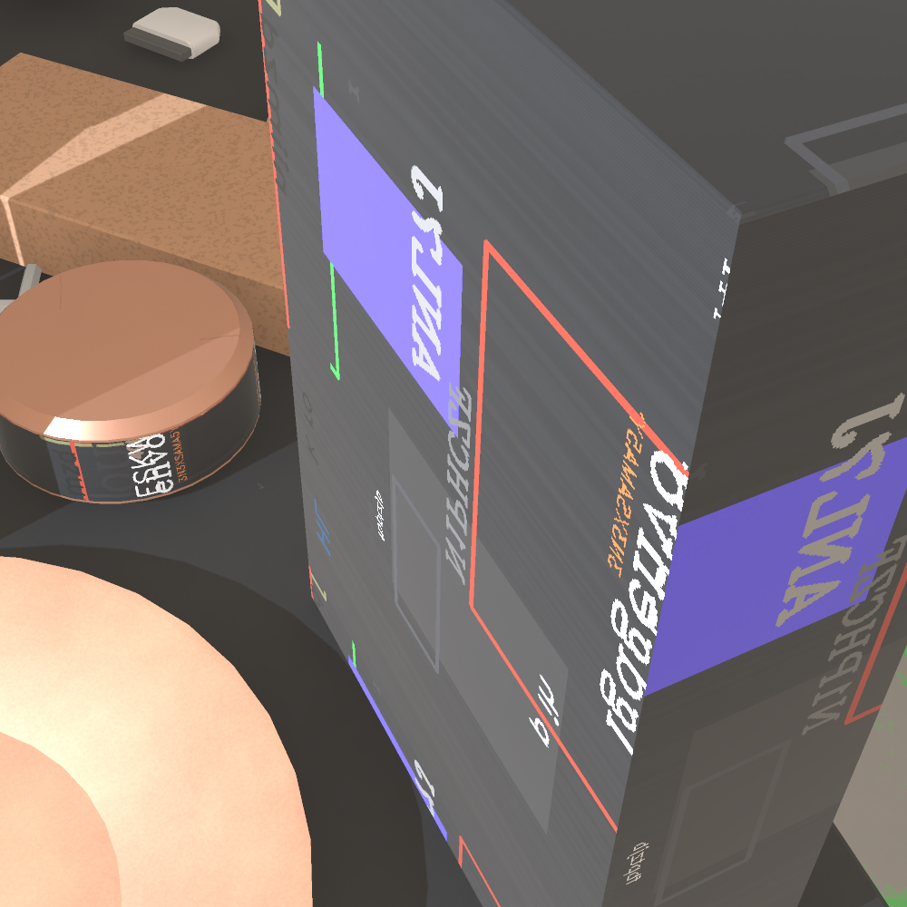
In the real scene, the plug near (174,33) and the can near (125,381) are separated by 264 mm, point to point.
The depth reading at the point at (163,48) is 605 mm.
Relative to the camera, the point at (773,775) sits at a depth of 245 mm.
